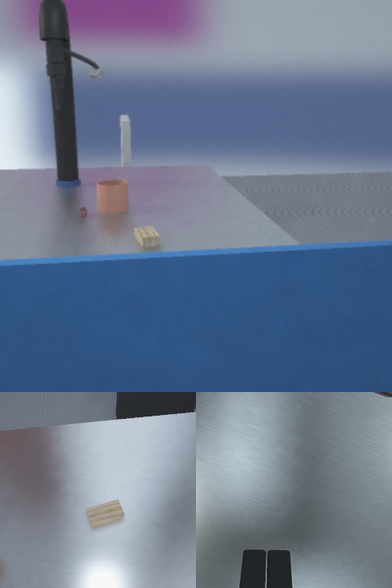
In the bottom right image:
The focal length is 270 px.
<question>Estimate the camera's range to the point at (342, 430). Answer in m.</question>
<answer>0.42 m</answer>
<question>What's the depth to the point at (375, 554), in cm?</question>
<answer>59 cm</answer>
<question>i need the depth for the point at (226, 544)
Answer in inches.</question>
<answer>22 in</answer>
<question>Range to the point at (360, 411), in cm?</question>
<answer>40 cm</answer>
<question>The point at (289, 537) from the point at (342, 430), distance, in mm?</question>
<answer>240 mm</answer>
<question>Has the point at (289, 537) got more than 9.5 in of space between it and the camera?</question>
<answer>yes</answer>
